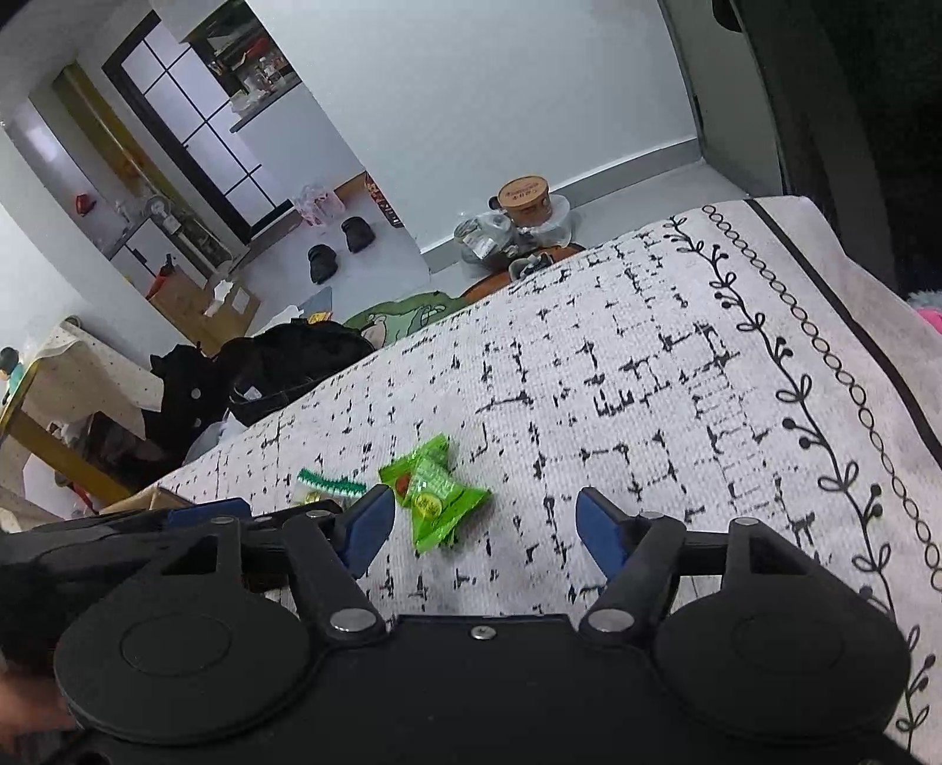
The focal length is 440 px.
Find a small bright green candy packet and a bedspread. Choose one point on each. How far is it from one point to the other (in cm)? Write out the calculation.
Small bright green candy packet: at (436, 500), depth ~ 20.7 cm
Bedspread: at (705, 370), depth ~ 19.6 cm
Gap across the image ~ 14.5 cm
Depth gap = 20.7 - 19.6 = 1.1 cm
Total distance = sqrt(gap across the image**2 + depth gap**2) = sqrt(14.5**2 + 1.1**2) = 14.5 cm
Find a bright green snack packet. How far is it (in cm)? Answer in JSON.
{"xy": [397, 474], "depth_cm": 23.2}
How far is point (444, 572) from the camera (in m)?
0.208
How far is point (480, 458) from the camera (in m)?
0.229
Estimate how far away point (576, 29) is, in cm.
81.9
